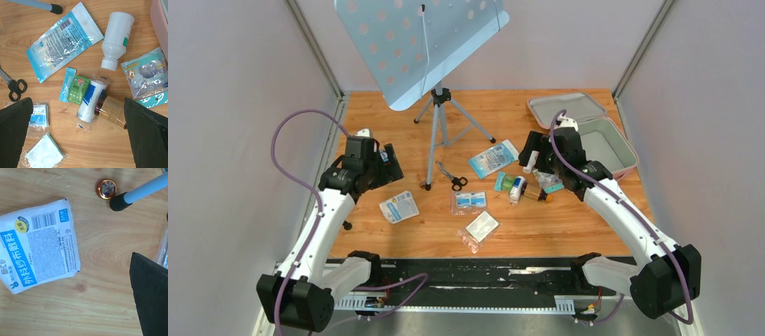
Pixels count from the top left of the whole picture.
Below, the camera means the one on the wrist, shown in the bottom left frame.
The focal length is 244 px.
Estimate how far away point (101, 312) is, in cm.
34.3
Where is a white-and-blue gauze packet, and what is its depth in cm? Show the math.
Position in the image: (30, 243)
Endpoints: (20, 209), (42, 284)
Apparent size = sqrt((42 - 20)^2 + (284 - 209)^2) = 78 px
Actual size ≈ 9.4 cm
Distance = focal length * actual size / apparent size = 244 * 9.4 / 78 = 29.4 cm
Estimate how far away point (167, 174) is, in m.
0.236
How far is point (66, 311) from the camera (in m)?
0.331
